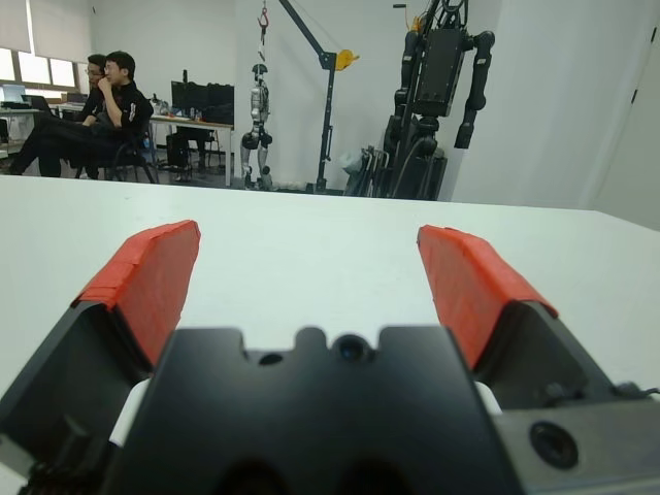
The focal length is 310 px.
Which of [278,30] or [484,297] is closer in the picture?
[484,297]

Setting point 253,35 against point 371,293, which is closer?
point 371,293

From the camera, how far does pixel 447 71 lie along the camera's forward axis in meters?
1.51

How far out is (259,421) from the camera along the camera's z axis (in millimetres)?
44

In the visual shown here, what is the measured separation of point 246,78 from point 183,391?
10.880 feet

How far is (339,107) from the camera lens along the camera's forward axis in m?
3.04

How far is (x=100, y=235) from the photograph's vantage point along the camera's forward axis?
35.9cm

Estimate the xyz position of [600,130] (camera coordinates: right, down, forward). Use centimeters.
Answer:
(217.8, -96.9, 226.8)

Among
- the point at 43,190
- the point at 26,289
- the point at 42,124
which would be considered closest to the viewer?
the point at 26,289

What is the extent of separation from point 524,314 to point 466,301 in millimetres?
20

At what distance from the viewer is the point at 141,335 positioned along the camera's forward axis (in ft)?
0.28

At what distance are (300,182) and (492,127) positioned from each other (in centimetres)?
177.2

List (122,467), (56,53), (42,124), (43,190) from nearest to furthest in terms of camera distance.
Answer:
(122,467)
(43,190)
(42,124)
(56,53)

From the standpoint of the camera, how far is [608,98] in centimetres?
216.5

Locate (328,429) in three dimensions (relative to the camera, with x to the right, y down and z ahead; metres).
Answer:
(0.003, 0.024, 0.043)

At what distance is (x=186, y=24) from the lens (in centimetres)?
392.1

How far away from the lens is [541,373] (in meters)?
0.07

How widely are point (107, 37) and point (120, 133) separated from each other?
289.0cm

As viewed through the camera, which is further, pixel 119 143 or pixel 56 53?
pixel 56 53

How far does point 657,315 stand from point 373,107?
3.17m

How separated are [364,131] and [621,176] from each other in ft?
6.91

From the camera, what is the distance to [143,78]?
4.03m

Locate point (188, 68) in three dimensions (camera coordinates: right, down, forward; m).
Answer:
(-1.603, -2.506, 4.052)
